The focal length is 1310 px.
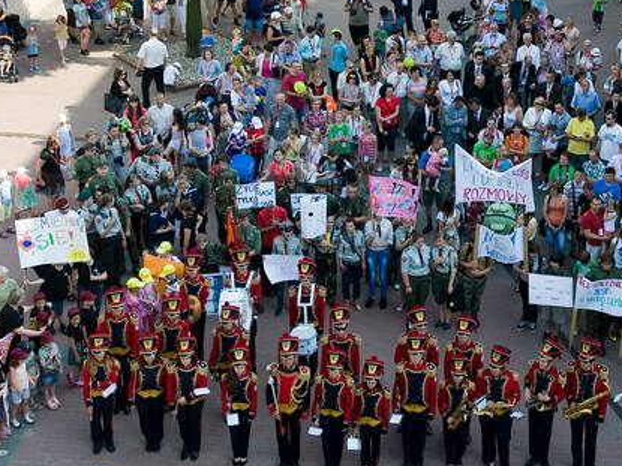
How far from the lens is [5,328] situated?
16.8m

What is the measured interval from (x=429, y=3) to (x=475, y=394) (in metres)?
15.3

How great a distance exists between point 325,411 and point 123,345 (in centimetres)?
298

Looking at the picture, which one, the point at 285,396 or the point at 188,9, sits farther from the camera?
the point at 188,9

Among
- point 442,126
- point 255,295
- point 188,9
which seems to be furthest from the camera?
point 188,9

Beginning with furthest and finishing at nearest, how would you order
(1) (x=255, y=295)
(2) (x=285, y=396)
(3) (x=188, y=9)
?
(3) (x=188, y=9)
(1) (x=255, y=295)
(2) (x=285, y=396)

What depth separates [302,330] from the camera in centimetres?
1690

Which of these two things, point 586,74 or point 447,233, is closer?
point 447,233

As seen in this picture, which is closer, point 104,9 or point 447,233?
point 447,233

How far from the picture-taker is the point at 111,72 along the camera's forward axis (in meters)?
28.4

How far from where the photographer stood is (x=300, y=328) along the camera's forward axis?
16919mm

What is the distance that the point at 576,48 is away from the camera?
27.8 m

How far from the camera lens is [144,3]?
3119cm

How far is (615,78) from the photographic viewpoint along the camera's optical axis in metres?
23.0

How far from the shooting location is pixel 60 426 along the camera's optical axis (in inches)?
658

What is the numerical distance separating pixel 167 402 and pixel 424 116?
8.31 meters

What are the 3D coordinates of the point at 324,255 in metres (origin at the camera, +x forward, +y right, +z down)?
(18.90, 0.20, 0.32)

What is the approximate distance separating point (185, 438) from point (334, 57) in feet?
35.4

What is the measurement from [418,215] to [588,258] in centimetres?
426

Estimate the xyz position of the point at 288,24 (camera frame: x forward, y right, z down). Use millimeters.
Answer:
(29928, -508, -4735)

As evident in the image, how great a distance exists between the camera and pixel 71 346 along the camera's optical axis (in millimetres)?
17598

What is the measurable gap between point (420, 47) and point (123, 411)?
10444mm

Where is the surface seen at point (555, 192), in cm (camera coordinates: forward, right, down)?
(1936, 363, -60)
